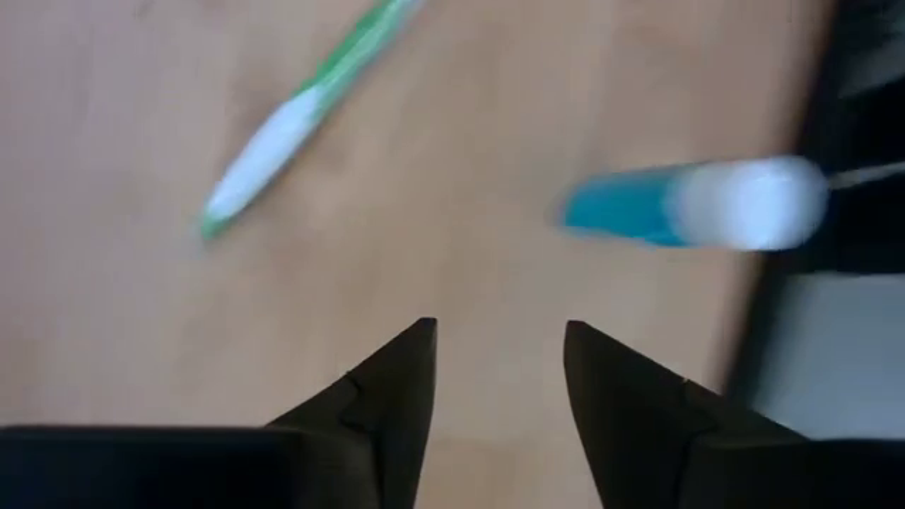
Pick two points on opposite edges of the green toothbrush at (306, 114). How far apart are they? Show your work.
Real size: about 1.2 cm
Edges: (290, 100), (317, 123)
Size in pixels = sqrt((317 - 290)^2 + (123 - 100)^2) = 35 px
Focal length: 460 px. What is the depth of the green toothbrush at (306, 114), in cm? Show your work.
Depth = focal length * real size / size in pixels = 460 * 1.2 / 35 = 15.8 cm
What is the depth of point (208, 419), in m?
0.180
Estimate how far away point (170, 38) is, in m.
0.165
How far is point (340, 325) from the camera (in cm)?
18.5
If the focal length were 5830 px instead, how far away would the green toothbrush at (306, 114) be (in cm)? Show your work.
Depth = focal length * real size / size in pixels = 5830 * 1.2 / 35 = 199.9 cm
